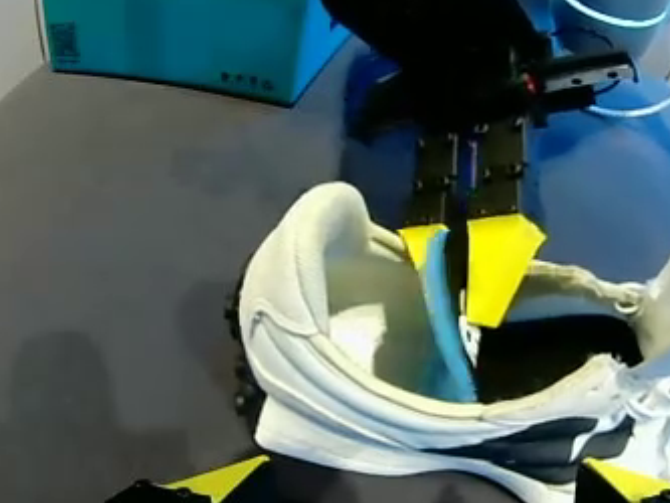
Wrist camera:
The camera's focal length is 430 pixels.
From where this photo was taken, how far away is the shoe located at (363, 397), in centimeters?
13.1 centimeters
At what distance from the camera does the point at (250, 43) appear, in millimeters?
314 millimeters
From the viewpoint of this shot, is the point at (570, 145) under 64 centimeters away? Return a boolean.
True
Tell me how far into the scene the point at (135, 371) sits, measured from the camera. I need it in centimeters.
20.2 centimeters
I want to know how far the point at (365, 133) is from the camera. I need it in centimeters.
20.5 centimeters
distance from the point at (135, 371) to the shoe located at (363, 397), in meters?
0.136 meters
